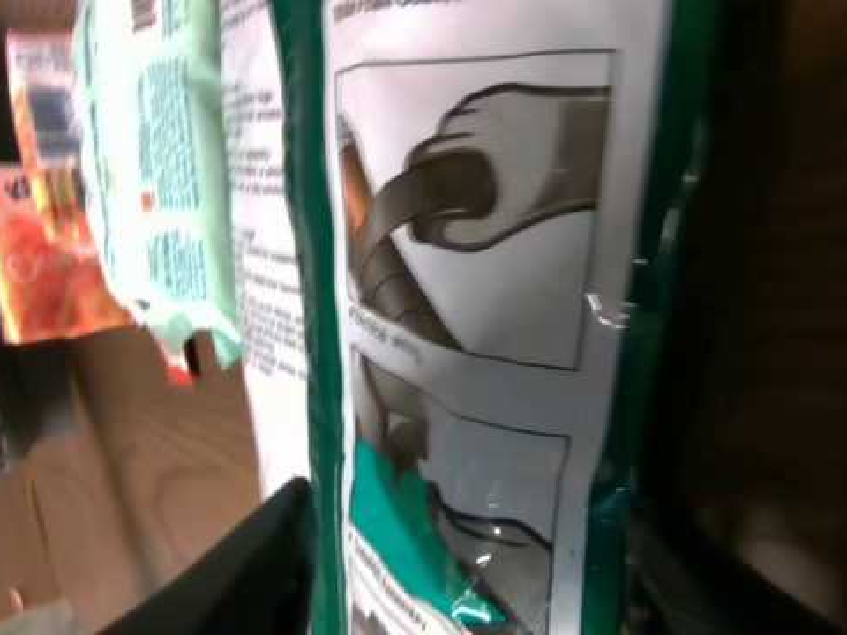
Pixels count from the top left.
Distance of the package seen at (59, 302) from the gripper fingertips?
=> approx. 23.0 cm
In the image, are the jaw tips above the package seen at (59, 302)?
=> no
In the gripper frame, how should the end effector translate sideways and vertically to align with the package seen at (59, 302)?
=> 17.1 cm left / 2.5 cm down
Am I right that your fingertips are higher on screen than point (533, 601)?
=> yes
